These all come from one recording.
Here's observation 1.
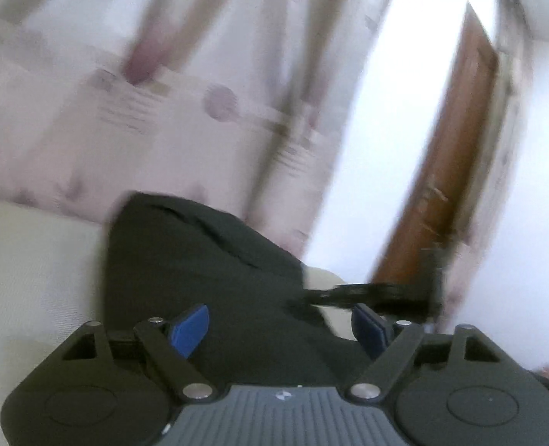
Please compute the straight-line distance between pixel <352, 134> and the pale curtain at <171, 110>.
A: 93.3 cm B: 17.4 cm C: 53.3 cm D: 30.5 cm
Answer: C
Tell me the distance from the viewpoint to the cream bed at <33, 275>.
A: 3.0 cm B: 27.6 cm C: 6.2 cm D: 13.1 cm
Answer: B
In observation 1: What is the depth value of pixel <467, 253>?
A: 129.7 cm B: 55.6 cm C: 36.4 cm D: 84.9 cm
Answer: A
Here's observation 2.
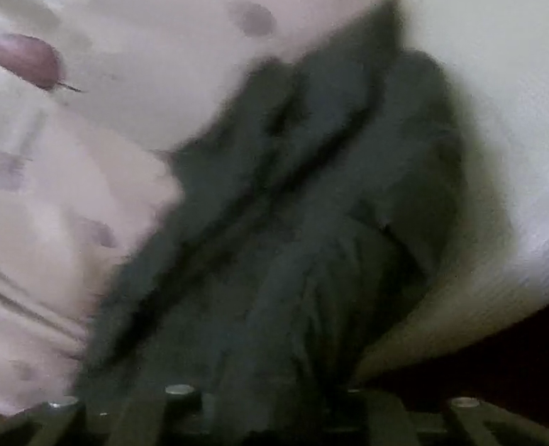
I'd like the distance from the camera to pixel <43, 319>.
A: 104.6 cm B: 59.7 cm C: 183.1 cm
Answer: A
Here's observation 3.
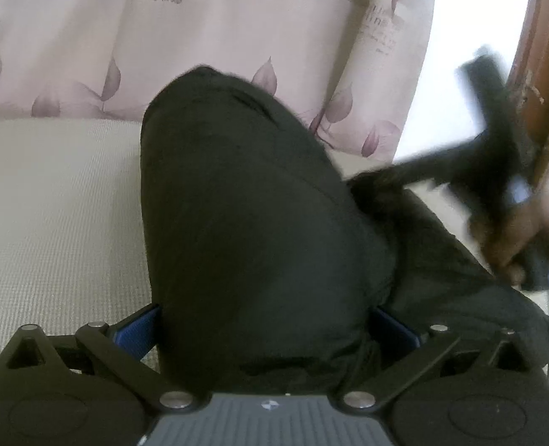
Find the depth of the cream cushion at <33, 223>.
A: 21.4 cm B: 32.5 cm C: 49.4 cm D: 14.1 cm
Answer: A
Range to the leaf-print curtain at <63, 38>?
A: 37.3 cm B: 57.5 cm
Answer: A
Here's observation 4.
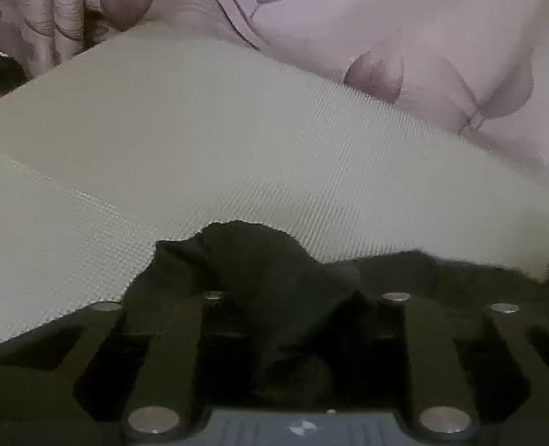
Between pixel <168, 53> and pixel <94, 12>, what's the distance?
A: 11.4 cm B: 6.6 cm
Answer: A
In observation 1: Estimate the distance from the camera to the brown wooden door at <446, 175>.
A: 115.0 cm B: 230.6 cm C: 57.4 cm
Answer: A
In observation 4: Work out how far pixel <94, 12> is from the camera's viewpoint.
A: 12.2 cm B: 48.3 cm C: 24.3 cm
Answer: B
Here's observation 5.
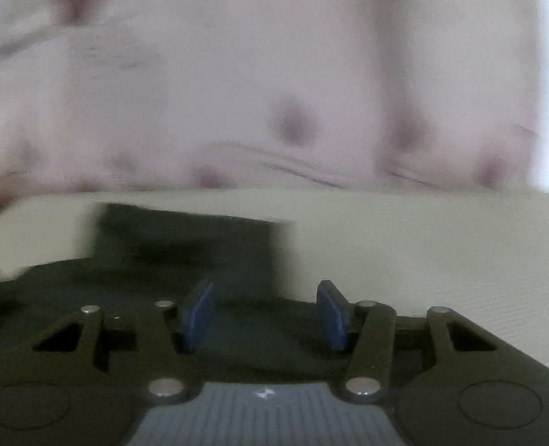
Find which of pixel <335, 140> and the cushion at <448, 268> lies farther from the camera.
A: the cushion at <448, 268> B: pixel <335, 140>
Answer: B
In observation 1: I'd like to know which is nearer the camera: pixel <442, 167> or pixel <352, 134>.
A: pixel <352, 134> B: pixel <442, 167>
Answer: A
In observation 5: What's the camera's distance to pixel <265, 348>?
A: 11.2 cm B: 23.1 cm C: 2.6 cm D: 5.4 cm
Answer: B
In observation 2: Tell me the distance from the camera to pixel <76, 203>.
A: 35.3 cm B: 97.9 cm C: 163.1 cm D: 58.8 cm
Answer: B
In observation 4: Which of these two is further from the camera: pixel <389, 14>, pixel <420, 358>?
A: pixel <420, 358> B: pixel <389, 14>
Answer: B
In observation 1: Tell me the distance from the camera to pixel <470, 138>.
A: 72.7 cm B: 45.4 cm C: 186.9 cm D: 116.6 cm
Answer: D
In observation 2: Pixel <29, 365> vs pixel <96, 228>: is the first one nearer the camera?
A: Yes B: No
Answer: B
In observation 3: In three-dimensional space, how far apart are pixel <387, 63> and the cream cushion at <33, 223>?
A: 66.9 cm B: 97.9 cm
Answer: A
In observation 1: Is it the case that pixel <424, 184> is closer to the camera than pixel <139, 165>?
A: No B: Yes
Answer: A
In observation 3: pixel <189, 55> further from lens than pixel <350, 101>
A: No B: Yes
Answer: A
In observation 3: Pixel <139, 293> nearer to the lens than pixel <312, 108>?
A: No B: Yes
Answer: B
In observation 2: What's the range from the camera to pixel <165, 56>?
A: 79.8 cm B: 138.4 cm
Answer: A
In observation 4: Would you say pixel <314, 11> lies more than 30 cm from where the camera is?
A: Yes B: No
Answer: A
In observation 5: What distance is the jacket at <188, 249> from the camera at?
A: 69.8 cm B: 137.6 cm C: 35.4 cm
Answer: C
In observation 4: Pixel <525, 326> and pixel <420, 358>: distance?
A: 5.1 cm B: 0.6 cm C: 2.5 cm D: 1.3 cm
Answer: C
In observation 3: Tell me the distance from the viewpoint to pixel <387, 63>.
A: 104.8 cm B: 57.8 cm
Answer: B
